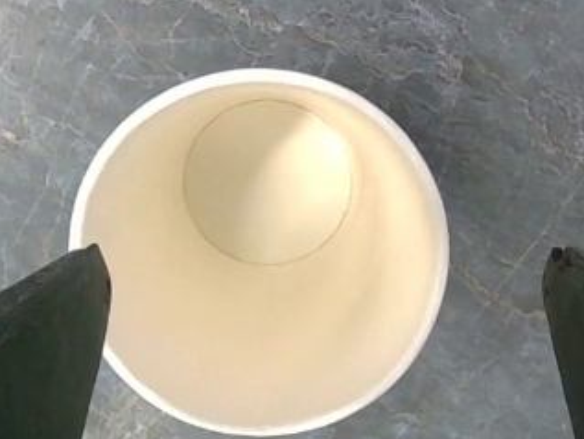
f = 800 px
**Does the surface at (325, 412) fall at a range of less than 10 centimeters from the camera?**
No.

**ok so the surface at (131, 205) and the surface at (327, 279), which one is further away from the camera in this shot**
Probably the surface at (327, 279).

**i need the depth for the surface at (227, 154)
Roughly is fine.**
It's 29 centimeters away.

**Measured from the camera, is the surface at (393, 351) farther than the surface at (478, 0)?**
No.

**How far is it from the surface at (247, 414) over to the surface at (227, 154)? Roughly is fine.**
Around 12 centimeters, point to point.

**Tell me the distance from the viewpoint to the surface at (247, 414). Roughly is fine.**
It's about 20 centimeters away.

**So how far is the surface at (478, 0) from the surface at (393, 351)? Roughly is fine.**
Around 15 centimeters.

